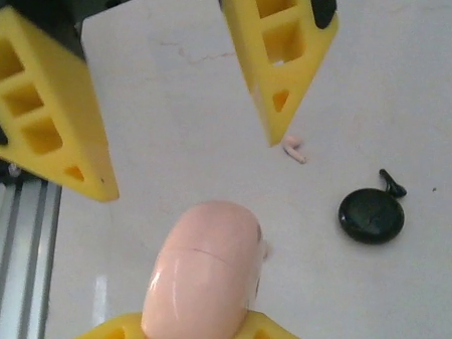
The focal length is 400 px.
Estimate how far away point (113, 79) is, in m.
0.496
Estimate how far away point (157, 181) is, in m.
0.395
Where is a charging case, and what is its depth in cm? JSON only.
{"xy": [371, 215], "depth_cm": 31.3}
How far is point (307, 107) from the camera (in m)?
0.412
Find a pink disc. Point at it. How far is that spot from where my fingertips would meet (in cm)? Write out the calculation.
Where the fingertips would meet: at (190, 337), depth: about 9.4 cm
Pink disc: at (202, 287), depth: about 7.5 cm
Ahead = object depth - fingertip depth = 7.5 - 9.4 = -1.9 cm
Right of the fingertips: about 0.2 cm
Down from the fingertips: about -1.6 cm
Distance = sqrt(ahead^2 + right^2 + down^2) = sqrt((-1.9)^2 + 0.2^2 + (-1.6)^2) = 2.5 cm
